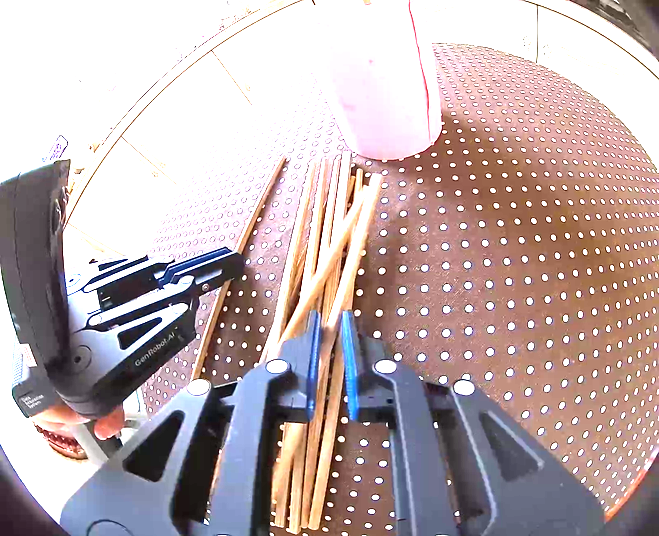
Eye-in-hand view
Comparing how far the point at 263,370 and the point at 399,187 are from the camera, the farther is the point at 399,187.
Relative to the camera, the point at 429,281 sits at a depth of 123 mm.
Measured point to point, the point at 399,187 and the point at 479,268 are 70 mm apart.
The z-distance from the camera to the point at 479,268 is 115 mm.
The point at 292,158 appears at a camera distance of 201 mm.
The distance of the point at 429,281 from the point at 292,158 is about 148 mm.
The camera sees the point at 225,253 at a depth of 162 mm.
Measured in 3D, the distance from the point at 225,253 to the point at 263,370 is 108 mm.
